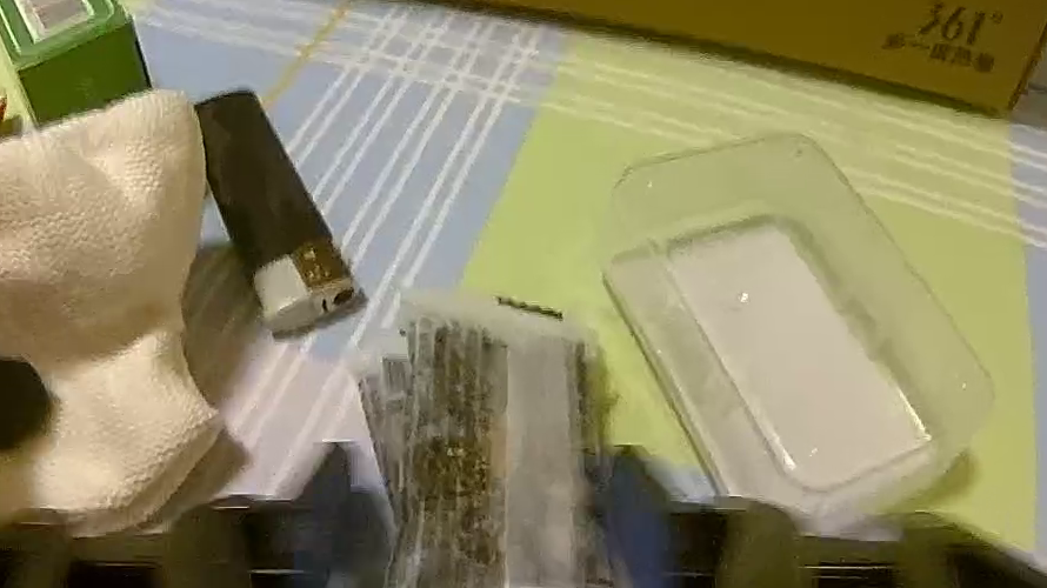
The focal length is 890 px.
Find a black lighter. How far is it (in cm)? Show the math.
Pixel: (278, 206)
Opposite edges: (226, 228), (310, 193)
Span in the image = sqrt((310 - 226)^2 + (228 - 193)^2) = 91 px
True span ≈ 2.2 cm
Depth = focal length * true span / span in the image = 890 * 2.2 / 91 = 21.5 cm
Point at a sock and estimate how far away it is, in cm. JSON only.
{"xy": [60, 241], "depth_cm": 15.3}
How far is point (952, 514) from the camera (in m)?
0.170
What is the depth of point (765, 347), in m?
0.197
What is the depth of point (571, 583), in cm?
12.5
